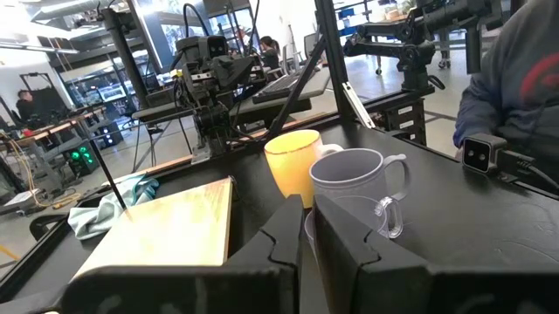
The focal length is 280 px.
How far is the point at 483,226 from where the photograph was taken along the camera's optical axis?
0.307 meters

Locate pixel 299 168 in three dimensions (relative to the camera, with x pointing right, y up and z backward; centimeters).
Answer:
(2.4, -1.3, -39.5)

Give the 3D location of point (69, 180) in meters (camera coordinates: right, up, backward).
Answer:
(-2.950, -0.295, -3.890)

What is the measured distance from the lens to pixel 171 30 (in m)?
1.154

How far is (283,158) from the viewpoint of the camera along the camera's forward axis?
0.394 m

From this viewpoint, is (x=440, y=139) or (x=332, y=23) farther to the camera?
(x=440, y=139)

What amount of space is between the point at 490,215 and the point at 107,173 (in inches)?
22.85

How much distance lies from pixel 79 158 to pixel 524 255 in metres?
5.074

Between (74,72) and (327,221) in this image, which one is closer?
(327,221)

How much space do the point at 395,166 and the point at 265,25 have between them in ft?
14.151

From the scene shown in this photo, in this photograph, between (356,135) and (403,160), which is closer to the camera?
(403,160)

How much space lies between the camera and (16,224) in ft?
10.307

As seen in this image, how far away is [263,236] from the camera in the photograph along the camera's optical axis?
0.071 m

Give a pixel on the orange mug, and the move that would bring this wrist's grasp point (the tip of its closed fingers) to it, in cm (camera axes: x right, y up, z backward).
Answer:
(293, 161), offset (0.5, 1.6, -28.2)

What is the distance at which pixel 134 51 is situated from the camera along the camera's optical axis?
3.774ft

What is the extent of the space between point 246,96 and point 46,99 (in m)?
4.451

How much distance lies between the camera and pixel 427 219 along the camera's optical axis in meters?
0.340

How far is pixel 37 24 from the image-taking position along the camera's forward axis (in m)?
4.227
